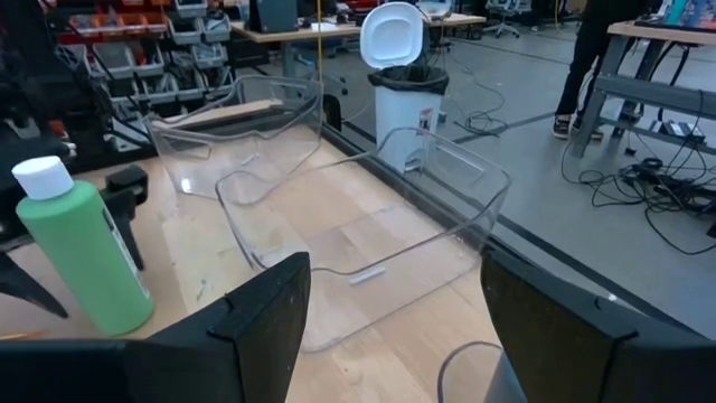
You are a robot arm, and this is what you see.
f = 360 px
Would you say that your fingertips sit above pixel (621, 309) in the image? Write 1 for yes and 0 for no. 1
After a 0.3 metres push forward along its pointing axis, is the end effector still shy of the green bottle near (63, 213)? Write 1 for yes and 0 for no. 0
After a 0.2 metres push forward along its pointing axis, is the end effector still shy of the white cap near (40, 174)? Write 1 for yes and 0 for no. 0
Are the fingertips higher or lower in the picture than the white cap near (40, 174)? lower
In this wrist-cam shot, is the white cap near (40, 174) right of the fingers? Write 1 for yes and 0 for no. 0
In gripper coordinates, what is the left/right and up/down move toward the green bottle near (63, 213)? 0.218 metres left and 0.039 metres down
